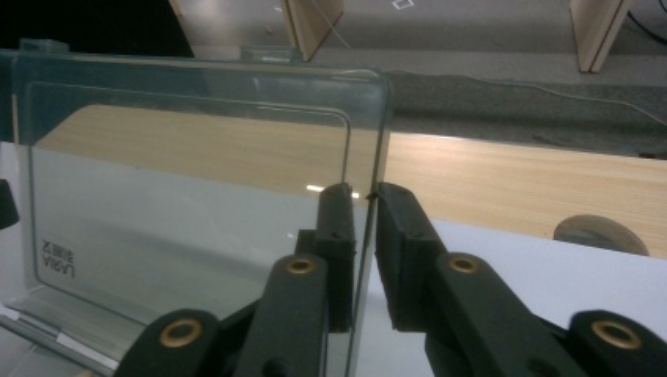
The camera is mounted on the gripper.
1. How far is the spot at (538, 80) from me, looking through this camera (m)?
around 1.307 m
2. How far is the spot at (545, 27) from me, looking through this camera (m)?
around 1.536 m
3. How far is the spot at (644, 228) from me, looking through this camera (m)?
around 0.207 m
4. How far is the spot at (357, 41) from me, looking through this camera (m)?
around 1.719 m
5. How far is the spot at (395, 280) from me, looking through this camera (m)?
around 0.077 m
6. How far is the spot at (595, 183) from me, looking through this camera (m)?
around 0.234 m
